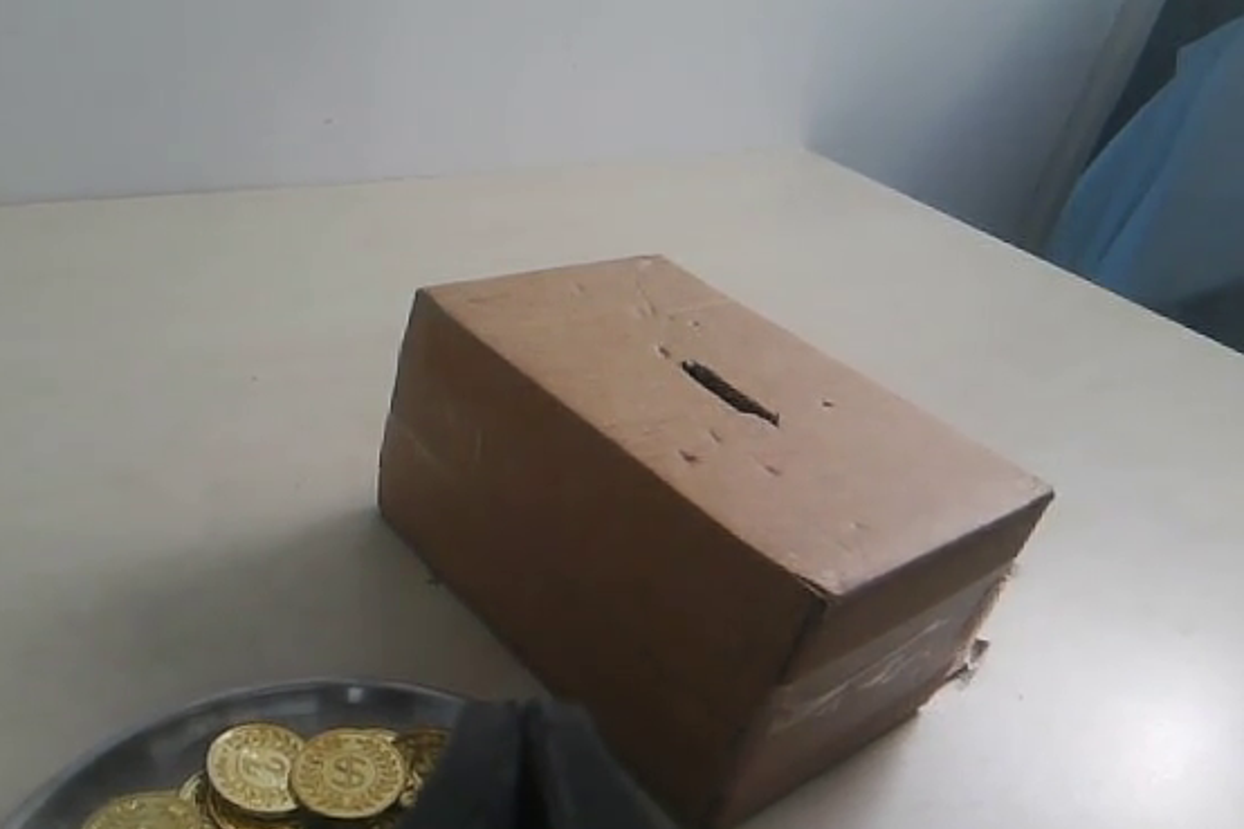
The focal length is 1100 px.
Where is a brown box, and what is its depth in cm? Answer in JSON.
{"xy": [737, 551], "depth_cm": 31.8}
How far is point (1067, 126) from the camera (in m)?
1.483
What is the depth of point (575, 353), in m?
0.398
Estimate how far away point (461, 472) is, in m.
0.419
